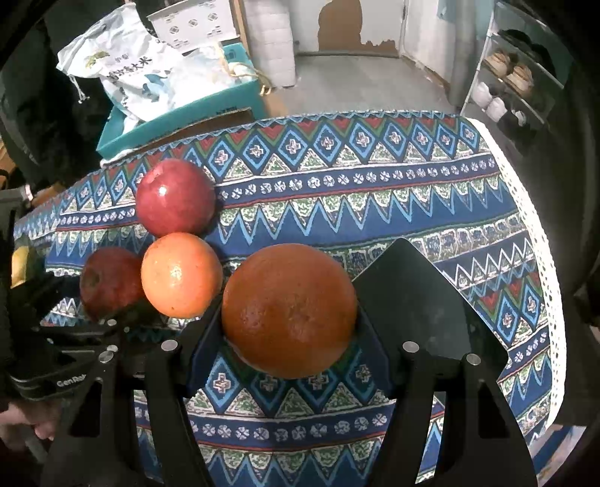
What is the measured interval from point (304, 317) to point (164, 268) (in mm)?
103

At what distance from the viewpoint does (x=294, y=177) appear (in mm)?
208

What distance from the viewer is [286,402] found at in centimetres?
13.6

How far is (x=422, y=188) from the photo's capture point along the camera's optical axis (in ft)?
0.639

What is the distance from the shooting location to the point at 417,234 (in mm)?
179

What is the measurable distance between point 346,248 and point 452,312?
103 mm

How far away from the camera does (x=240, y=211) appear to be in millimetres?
203

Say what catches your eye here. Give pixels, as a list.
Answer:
- tablecloth [540, 240]
- shoe rack [518, 86]

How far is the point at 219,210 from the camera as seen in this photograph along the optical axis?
0.672ft

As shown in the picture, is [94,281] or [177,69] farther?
[177,69]

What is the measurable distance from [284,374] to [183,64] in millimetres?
483

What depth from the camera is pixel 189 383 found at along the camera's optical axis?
0.059m

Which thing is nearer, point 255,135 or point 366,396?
point 366,396

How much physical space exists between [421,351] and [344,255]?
0.120 meters

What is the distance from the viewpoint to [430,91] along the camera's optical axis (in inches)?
34.85

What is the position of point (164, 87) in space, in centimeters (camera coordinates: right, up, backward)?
(-25.1, 31.0, -33.6)

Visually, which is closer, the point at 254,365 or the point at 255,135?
the point at 254,365

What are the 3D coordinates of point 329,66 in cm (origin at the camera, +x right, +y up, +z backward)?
(22.3, 100.0, -101.9)
